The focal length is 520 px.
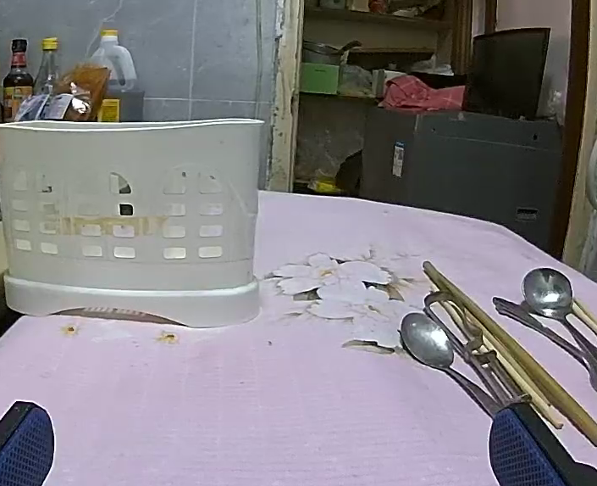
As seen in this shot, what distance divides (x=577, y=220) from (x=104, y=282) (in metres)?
1.113

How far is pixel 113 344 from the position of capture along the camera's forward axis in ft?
0.957

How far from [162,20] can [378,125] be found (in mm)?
934

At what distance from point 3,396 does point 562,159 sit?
126.4 centimetres

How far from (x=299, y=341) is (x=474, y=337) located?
0.121 meters

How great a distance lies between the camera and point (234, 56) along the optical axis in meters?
0.956

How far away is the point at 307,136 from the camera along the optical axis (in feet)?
7.489

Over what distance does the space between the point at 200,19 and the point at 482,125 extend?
849 millimetres

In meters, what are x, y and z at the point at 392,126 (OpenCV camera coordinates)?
(0.289, -0.354, 1.546)

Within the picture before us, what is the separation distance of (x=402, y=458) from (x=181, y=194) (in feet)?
0.648

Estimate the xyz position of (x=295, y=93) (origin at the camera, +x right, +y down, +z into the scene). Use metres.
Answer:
(-0.003, -0.300, 1.020)

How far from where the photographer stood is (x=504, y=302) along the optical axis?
39.5 cm

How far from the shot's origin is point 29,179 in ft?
0.999

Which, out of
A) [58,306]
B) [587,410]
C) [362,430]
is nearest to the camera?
[362,430]

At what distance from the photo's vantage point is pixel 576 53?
3.517ft

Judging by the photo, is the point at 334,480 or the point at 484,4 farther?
the point at 484,4

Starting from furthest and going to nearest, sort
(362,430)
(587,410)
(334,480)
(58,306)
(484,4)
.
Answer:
1. (484,4)
2. (58,306)
3. (587,410)
4. (362,430)
5. (334,480)

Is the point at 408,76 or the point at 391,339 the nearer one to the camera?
the point at 391,339

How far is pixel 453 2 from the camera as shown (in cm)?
208.8

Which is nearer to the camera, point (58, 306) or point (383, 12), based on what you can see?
point (58, 306)

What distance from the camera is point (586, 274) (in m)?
1.106

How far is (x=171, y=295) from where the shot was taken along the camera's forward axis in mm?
324

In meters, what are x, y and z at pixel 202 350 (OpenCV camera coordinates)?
(-0.055, 0.062, 0.293)
